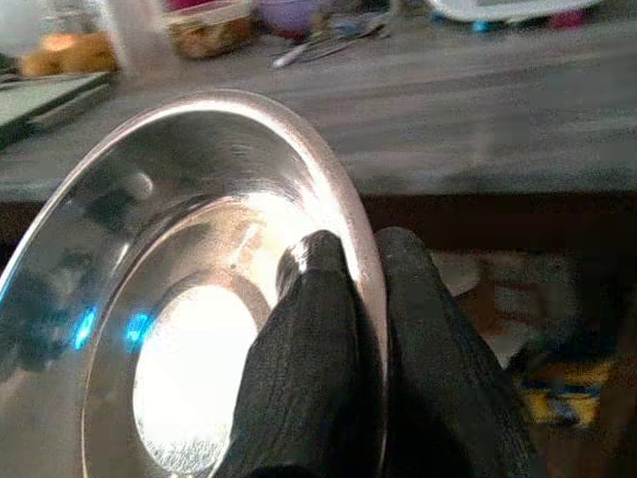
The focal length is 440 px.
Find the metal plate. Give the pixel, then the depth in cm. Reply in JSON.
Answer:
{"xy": [177, 306], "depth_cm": 15.7}

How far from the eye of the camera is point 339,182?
0.092 meters

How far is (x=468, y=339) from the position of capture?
0.063m

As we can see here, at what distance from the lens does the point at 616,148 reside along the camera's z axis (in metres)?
0.271

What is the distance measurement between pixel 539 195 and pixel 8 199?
17.02 inches

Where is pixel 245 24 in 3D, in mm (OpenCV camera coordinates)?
(-114, -337, 686)

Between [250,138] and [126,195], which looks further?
[126,195]

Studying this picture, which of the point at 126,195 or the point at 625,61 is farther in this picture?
the point at 625,61

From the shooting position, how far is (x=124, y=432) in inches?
6.03

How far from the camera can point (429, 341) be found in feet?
0.206

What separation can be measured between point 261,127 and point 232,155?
2.7 cm

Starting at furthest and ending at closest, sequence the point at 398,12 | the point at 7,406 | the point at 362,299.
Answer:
the point at 398,12 > the point at 7,406 > the point at 362,299

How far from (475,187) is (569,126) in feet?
0.296

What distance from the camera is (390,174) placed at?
29.2 cm

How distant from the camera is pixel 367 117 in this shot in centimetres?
37.6

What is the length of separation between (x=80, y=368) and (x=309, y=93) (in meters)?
0.361

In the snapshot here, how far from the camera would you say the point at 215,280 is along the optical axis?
0.149 meters

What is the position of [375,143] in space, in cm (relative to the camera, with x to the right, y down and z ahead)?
(4.3, -7.1, 33.0)
